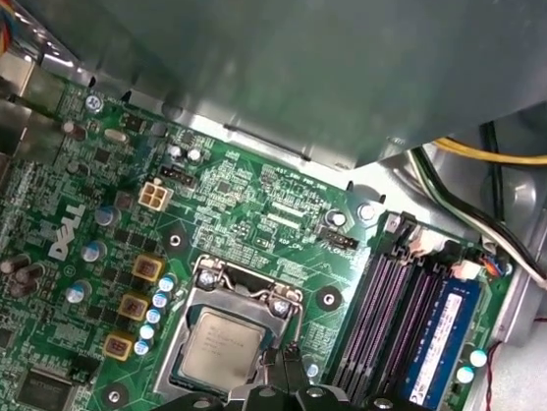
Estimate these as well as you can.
Input: Tell me which of the socket at (239, 278) and the point at (189, 87) is more distant from the lens.
Output: socket at (239, 278)
Input: Tell me which of the point at (32, 74) and the point at (485, 357) is more distant from the lens.
Output: point at (485, 357)
Input: Tell me which of the point at (462, 264) and the point at (215, 57) is more distant from the lens.
Output: point at (462, 264)
Input: is the camera less than 0.07 meters away from the cpu at (225, 340)
Write 1 for yes and 0 for no.
Output: 0
Input: From the camera, how far is the point at (77, 229), in m? Number only.
Output: 0.170
Input: Find the distance between the socket at (239, 278) and the cpu at (225, 340). I need it in m. Number only.
Output: 0.028
Input: What distance is the point at (163, 372) from the camera at, in m? Number only.
Output: 0.167
Input: how far is the point at (163, 372) from the point at (77, 229) in real life
I need it in m. Number only.
Output: 0.074
